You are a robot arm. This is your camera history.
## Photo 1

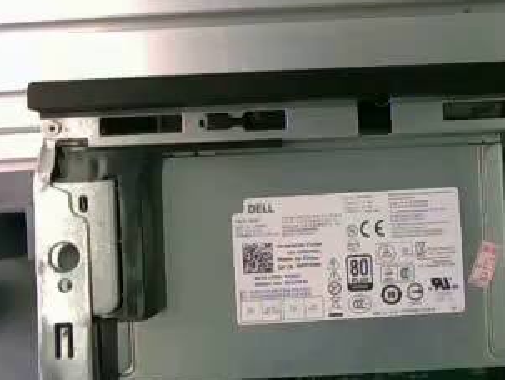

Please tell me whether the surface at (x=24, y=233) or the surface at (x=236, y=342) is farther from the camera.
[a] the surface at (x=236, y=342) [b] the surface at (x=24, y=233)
b
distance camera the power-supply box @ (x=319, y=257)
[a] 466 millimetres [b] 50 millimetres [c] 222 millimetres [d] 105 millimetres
c
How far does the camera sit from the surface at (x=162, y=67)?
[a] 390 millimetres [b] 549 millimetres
a
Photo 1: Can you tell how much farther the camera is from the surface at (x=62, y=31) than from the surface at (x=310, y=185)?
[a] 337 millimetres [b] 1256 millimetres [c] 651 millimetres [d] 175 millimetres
d
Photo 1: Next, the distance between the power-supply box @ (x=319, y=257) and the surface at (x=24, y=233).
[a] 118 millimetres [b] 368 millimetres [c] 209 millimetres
c
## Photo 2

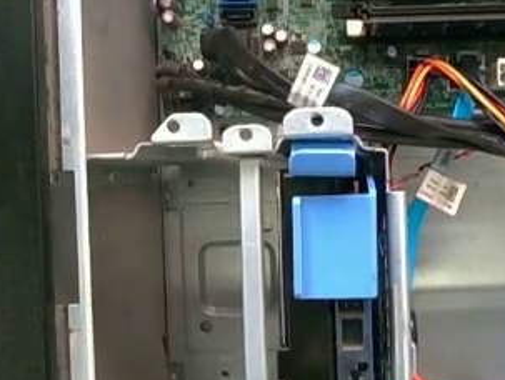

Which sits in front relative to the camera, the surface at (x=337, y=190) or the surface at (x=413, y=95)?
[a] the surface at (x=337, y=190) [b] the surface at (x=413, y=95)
a
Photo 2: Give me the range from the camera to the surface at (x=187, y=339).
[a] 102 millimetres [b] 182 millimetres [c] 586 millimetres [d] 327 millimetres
d
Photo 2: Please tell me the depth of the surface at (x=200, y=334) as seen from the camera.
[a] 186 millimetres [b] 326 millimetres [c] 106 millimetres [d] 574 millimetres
b
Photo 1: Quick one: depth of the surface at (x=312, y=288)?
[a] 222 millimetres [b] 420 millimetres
a
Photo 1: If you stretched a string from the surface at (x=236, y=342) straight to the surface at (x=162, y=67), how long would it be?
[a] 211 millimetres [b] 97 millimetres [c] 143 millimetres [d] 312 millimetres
a
